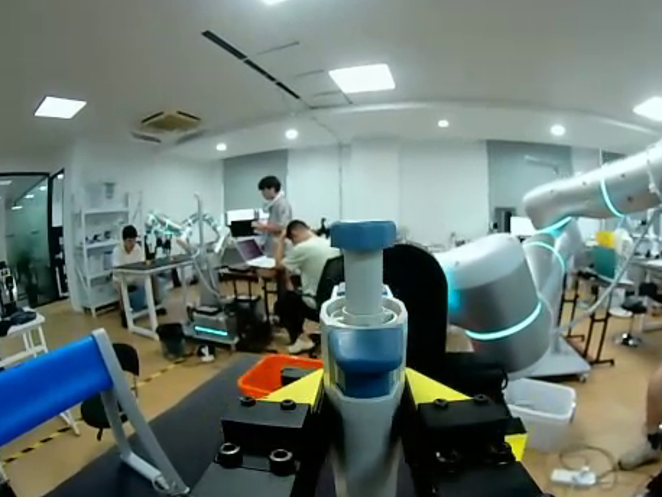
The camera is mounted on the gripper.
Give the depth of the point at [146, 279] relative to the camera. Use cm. Close to 268.1cm.
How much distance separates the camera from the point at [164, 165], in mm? The depth is 4908mm.
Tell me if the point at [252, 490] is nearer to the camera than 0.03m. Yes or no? no
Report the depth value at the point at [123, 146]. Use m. 4.009m, roughly.
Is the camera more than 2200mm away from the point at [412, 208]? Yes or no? yes
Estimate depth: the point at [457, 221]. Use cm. The point at [457, 221] sits about 496.6cm away.
